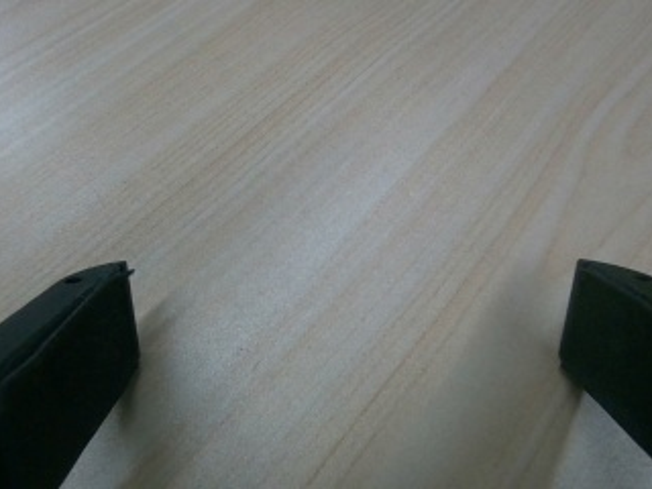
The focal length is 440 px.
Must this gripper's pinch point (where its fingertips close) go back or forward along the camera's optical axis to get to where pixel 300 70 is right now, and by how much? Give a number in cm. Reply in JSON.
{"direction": "forward", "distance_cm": 2.6}

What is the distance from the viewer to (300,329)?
0.101 metres

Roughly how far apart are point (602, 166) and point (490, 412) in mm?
79

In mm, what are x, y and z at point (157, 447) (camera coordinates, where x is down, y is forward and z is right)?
(41, 89, -34)

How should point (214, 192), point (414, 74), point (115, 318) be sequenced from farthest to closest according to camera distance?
1. point (414, 74)
2. point (214, 192)
3. point (115, 318)

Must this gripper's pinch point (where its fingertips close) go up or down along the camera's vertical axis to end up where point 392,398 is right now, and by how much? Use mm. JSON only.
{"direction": "down", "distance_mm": 26}

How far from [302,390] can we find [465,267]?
50 mm

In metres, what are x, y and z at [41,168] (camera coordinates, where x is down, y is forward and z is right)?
(-0.021, 0.119, -0.078)

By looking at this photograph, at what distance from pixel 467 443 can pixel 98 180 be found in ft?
0.364

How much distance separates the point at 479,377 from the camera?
98mm

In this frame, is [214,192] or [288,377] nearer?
[288,377]

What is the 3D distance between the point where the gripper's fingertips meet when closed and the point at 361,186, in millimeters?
24

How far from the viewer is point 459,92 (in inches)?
5.43

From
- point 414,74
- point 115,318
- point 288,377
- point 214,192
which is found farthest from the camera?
point 414,74

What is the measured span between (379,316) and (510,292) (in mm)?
33

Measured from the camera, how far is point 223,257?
0.109 m

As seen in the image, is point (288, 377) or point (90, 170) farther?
point (90, 170)

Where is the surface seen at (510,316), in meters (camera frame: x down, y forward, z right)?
(0.017, 0.105, 0.043)

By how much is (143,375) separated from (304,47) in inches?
4.37

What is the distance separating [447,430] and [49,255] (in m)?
0.101

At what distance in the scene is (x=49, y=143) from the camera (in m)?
0.123

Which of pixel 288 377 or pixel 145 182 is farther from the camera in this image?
pixel 145 182

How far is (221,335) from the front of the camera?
10.0 centimetres

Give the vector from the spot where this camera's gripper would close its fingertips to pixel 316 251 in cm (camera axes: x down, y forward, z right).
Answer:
(-0.6, -0.4, -0.9)

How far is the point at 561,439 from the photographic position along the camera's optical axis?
0.286ft

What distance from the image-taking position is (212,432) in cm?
9.1

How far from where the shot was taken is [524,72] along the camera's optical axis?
0.470ft
